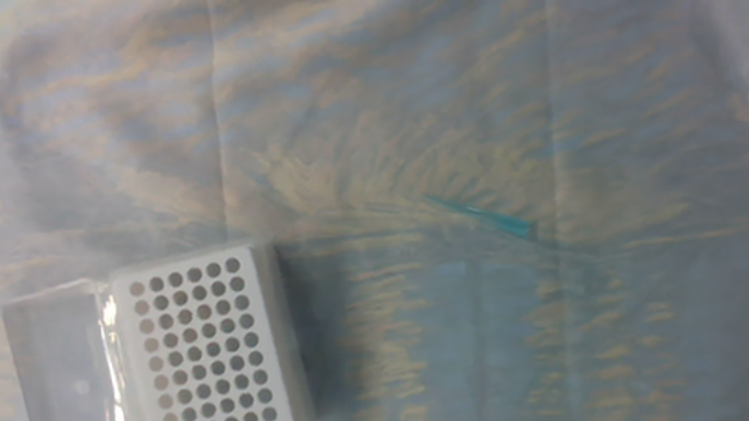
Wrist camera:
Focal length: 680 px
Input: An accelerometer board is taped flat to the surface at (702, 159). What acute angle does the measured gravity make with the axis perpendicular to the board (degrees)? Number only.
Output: 0
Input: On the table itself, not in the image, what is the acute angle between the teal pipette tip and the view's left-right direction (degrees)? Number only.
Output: 21
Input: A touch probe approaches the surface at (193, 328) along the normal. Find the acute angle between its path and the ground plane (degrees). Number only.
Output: 89
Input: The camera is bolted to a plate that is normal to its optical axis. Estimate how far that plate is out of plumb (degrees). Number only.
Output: 86
